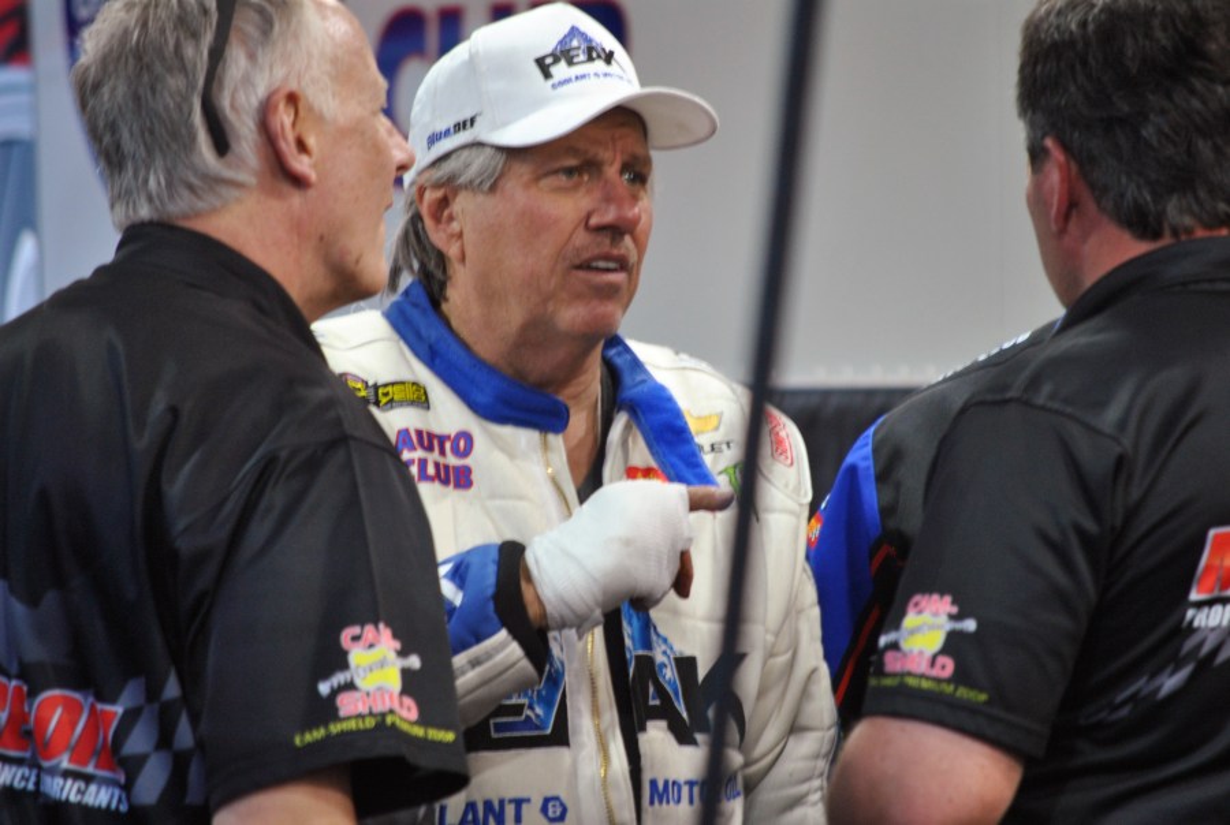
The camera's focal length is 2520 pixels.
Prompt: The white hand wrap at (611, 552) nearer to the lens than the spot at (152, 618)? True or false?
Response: False

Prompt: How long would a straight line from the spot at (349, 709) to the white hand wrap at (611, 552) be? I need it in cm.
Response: 32.1

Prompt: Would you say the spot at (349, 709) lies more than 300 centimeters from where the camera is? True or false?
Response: False

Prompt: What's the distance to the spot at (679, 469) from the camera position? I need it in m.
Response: 1.953

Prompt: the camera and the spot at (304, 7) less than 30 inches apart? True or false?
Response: False

